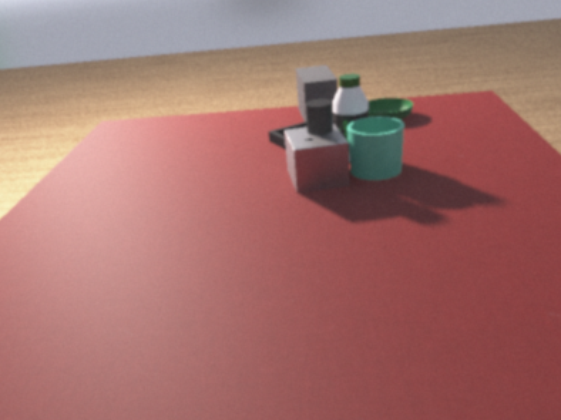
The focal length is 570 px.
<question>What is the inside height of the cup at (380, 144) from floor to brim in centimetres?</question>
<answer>5.8 cm</answer>
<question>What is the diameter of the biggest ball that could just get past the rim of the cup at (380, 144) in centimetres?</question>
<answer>6.7 cm</answer>
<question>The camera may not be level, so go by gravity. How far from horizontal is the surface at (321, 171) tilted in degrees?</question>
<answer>90 deg</answer>
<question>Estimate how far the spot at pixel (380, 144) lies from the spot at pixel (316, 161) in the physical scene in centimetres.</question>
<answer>8.7 cm</answer>
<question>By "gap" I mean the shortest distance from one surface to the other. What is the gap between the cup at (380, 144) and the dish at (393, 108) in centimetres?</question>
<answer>16.0 cm</answer>
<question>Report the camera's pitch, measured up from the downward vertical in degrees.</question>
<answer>64 deg</answer>
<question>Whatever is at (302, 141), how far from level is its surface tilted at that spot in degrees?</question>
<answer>2 deg</answer>
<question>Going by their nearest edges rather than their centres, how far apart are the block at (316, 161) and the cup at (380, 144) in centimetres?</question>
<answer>1.0 cm</answer>
